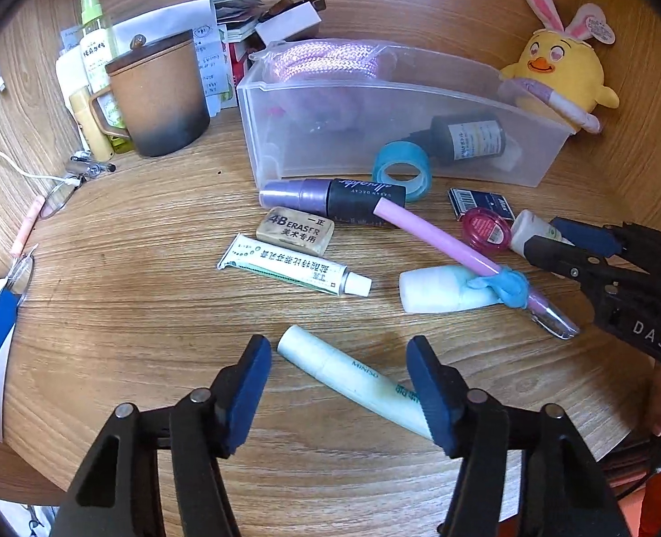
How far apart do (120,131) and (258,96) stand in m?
0.205

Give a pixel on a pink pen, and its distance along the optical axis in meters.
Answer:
[434,239], 0.127 meters

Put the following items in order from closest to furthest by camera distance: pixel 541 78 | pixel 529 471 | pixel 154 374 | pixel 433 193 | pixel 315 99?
pixel 529 471, pixel 154 374, pixel 315 99, pixel 433 193, pixel 541 78

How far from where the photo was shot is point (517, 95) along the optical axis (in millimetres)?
198

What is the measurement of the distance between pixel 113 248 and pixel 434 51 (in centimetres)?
35.7

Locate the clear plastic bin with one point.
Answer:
[472, 91]

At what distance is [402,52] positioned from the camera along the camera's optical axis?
0.734 ft

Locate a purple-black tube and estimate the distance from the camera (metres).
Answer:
(336, 198), 0.152 metres

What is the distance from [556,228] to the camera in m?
0.145

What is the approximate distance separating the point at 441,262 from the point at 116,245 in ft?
0.732

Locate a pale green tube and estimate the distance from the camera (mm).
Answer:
(340, 372), 109 mm

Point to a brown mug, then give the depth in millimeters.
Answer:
(158, 96), 171 millimeters

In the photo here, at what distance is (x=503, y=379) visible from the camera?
11.3 centimetres

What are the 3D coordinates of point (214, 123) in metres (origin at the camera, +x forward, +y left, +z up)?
(0.256, 0.128, 0.159)

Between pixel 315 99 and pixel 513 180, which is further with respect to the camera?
pixel 513 180

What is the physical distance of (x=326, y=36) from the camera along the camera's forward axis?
0.289 meters

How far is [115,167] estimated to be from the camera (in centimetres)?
22.1

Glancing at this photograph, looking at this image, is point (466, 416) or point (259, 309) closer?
point (466, 416)

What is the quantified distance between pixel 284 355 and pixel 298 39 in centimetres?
34.4

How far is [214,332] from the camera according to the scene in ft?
0.423

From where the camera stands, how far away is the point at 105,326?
0.416 ft

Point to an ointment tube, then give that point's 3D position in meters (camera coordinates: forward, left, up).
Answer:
[289,271], at (0.137, 0.020, -0.001)

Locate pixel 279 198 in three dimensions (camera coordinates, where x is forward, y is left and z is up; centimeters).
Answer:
(16.2, 3.1, 4.2)
